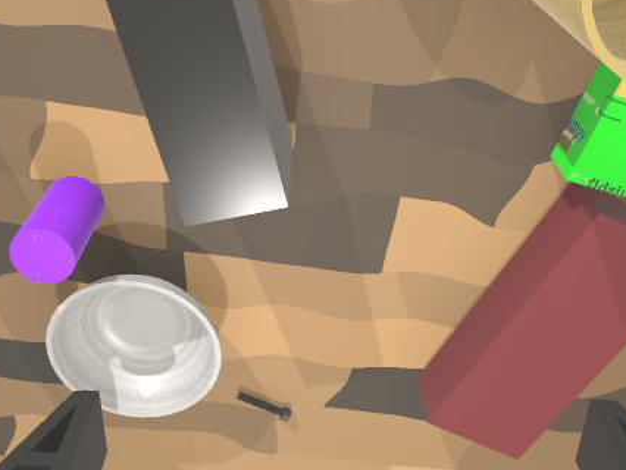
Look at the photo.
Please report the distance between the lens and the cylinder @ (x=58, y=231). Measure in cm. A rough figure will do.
32 cm

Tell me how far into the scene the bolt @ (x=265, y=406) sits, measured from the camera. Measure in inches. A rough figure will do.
17 in

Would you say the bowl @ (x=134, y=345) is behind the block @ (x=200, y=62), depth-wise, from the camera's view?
yes

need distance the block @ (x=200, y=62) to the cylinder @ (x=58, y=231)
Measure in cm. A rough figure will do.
11 cm

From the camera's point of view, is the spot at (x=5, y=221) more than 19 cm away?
yes

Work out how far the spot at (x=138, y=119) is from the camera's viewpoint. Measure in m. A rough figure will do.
0.35 m

